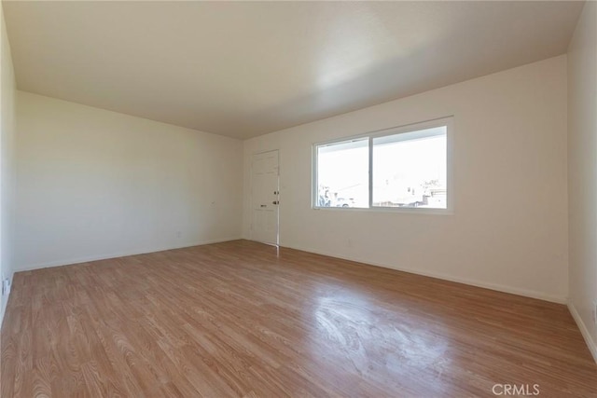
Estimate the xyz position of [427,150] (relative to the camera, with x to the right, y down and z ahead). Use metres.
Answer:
(1.80, -0.67, 3.51)

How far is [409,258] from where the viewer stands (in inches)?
142

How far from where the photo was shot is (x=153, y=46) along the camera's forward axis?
2.41 meters

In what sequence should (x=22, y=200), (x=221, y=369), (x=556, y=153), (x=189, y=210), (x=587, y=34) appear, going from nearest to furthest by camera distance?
(x=221, y=369) < (x=587, y=34) < (x=556, y=153) < (x=22, y=200) < (x=189, y=210)

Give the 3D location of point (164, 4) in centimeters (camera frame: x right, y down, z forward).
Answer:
(-100, -146, 189)

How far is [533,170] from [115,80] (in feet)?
16.3

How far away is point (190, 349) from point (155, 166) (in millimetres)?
4111

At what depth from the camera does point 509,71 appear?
9.21 feet

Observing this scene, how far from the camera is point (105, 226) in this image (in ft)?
14.2

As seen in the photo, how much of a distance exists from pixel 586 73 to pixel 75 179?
6173 millimetres

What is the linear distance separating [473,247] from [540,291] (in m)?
0.70

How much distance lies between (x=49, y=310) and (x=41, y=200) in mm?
2247

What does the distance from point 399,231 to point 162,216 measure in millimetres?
4404

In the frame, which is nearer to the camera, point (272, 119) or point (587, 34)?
point (587, 34)

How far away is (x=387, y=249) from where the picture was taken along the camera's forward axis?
3.83 m

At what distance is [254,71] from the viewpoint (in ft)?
9.49

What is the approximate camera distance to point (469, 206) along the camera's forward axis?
10.2 ft

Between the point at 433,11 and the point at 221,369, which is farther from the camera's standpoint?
the point at 433,11

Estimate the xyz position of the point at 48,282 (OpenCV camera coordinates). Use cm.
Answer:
(-310, 104, 312)

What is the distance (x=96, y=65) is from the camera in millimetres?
2783

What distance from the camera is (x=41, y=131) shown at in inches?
147

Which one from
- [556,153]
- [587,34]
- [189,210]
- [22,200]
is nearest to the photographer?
[587,34]
